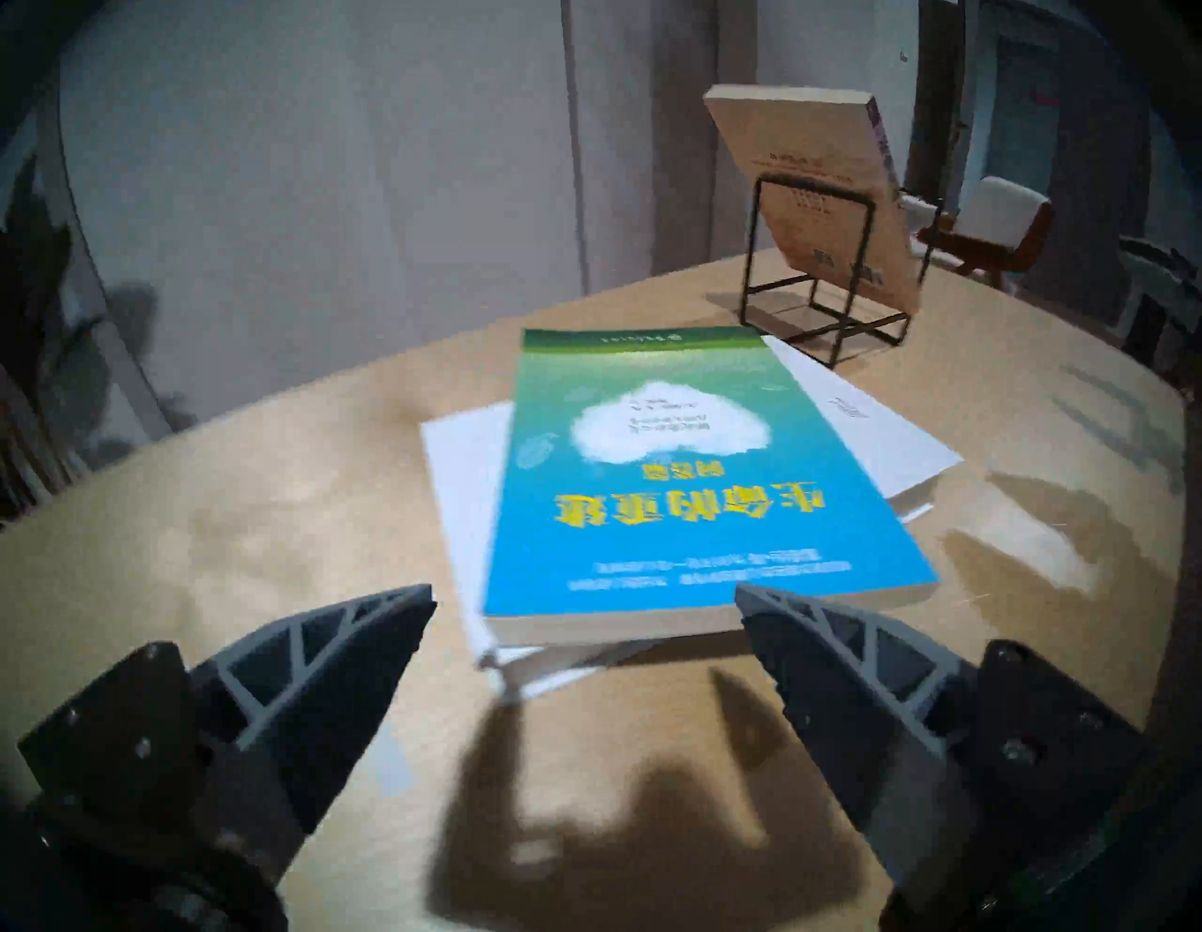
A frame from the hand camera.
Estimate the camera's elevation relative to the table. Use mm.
201

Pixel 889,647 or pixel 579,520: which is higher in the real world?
pixel 889,647

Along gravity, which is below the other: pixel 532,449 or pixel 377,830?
pixel 377,830

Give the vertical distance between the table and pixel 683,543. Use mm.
58

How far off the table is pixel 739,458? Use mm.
57

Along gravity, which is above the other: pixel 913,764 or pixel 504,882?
pixel 913,764

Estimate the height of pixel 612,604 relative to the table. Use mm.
59

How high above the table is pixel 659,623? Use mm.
51

